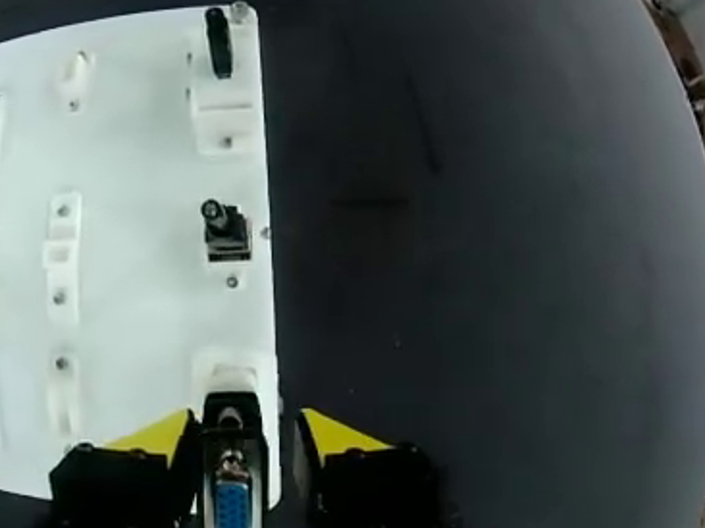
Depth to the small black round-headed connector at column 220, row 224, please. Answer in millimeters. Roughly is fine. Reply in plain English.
It's about 141 mm away.
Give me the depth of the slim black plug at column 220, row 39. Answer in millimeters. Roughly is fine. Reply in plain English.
Estimated at 133 mm.
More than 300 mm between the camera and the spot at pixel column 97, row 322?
no
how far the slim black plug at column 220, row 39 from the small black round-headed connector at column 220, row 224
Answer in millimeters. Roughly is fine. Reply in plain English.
roughly 73 mm
